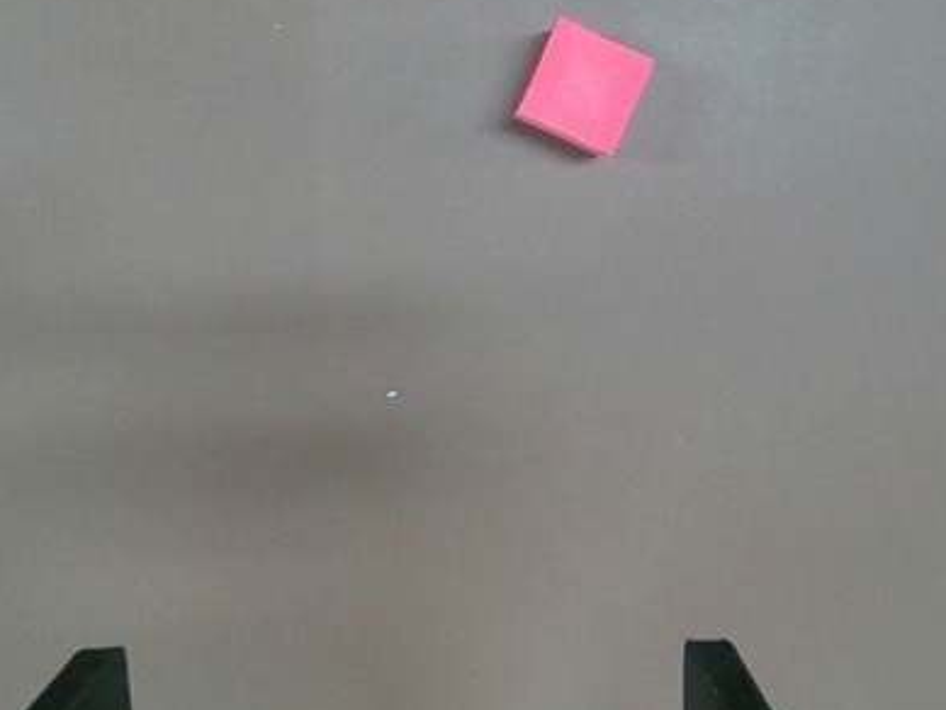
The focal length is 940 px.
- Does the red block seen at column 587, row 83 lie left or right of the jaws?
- Easy: right.
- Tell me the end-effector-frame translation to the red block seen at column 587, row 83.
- It's 8.2cm to the right, 15.0cm up and 40.0cm forward.
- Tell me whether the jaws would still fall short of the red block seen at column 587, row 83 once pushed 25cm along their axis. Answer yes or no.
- yes
